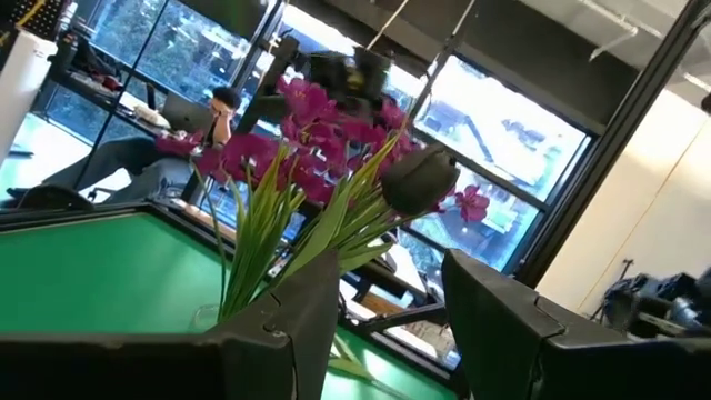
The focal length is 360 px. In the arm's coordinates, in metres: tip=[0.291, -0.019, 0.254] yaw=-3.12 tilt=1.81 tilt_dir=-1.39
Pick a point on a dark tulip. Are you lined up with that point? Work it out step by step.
Dark tulip: pixel (418, 179)
Going straight down, the gripper lands: below the picture
Error right in the picture ≈ 0.006 m
Error up in the picture ≈ 0.105 m
Picture right, in the arm's axes = (cos(yaw), sin(yaw)) = (cos(-3.12), sin(-3.12)) = (-1.000, -0.022)
Picture up, in the arm's axes = (-sin(yaw), cos(yaw)) = (0.022, -1.000)
Move = error right × picture right + error up × picture up = 0.006 × (-1.000, -0.022) + 0.105 × (0.022, -1.000) = (-0.004, -0.105) m
Goal = tip + move = (0.291, -0.019) + (-0.004, -0.105) = (0.287, -0.124) m
Length of the move = √((-0.004)² + (-0.105)²) = 0.105 m
Lined up (within 0.02 m)? 0.105 ≥ 0.02, so no
